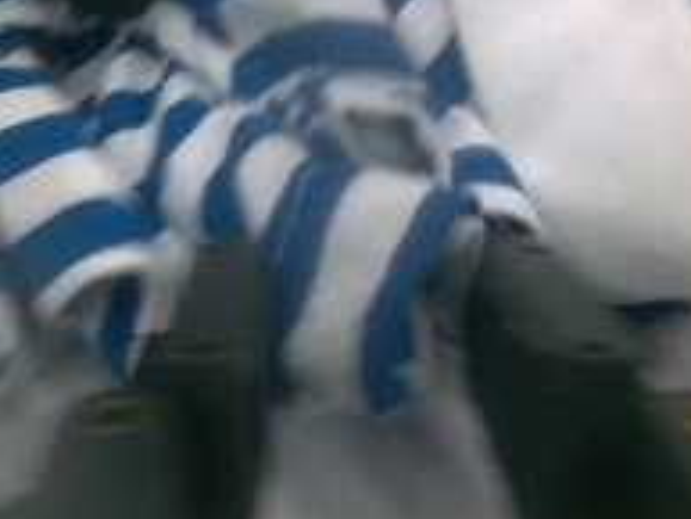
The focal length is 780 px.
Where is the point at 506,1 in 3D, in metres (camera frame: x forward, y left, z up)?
(0.112, -0.023, 0.037)

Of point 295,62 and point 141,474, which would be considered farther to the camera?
point 295,62

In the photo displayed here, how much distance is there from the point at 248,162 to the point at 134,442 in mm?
45

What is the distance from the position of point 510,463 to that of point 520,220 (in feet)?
0.092

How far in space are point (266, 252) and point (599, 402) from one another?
0.134 ft

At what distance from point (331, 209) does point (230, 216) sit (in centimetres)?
1.4

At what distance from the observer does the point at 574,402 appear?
0.072m

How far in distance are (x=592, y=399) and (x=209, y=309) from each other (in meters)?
0.037

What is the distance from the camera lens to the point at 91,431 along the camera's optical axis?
6.6cm

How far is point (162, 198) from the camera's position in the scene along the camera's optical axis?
0.104 meters

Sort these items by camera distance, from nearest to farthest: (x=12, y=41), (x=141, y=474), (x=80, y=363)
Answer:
(x=141, y=474) < (x=80, y=363) < (x=12, y=41)

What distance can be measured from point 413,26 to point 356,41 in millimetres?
18

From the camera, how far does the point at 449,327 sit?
0.091 metres

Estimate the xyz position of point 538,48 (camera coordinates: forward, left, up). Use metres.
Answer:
(0.108, -0.026, 0.029)

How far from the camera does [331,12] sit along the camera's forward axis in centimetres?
10.4

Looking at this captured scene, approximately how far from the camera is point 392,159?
0.099 metres

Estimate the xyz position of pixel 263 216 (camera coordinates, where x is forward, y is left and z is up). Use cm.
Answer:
(9.6, 1.0, 0.5)

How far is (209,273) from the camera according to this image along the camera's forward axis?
0.086 meters

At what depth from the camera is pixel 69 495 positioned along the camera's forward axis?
0.059 metres

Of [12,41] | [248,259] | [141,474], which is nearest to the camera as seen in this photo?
[141,474]

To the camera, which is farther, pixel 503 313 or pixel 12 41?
pixel 12 41

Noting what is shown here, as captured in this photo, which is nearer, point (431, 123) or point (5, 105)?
point (431, 123)

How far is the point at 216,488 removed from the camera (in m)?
0.071
